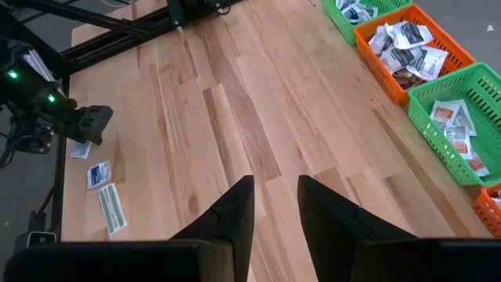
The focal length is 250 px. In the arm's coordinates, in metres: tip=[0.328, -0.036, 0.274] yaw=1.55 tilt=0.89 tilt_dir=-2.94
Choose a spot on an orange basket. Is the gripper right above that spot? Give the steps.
Orange basket: pixel (459, 59)
Spot straight below the gripper: (315, 250)
Gap right in the image ≈ 0.242 m
Gap up in the image ≈ 0.253 m
Image right, in the arm's axes = (cos(yaw), sin(yaw)) = (cos(1.55), sin(1.55)) = (0.021, 1.000)
Image up, in the arm's axes = (-sin(yaw), cos(yaw)) = (-1.000, 0.021)
Move = gap right × image right + gap up × image up = 0.242 × (0.021, 1.000) + 0.253 × (-1.000, 0.021) = (-0.248, 0.247) m
New position = tip + move = (0.328, -0.036) + (-0.248, 0.247) = (0.080, 0.211) m
Length of the move = √((-0.248)² + 0.247²) = 0.350 m
Lined up (within 0.02 m)? 0.350 ≥ 0.02, so no
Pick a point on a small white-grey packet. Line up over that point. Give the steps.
Small white-grey packet: pixel (411, 35)
Spot straight below the gripper: (315, 250)
Gap right in the image ≈ 0.178 m
Gap up in the image ≈ 0.289 m
Image right, in the arm's axes = (cos(yaw), sin(yaw)) = (cos(1.55), sin(1.55)) = (0.021, 1.000)
Image up, in the arm's axes = (-sin(yaw), cos(yaw)) = (-1.000, 0.021)
Move = gap right × image right + gap up × image up = 0.178 × (0.021, 1.000) + 0.289 × (-1.000, 0.021) = (-0.285, 0.184) m
New position = tip + move = (0.328, -0.036) + (-0.285, 0.184) = (0.043, 0.148) m
Length of the move = √((-0.285)² + 0.184²) = 0.339 m
Lined up already (within 0.02 m)? 0.339 ≥ 0.02, so no
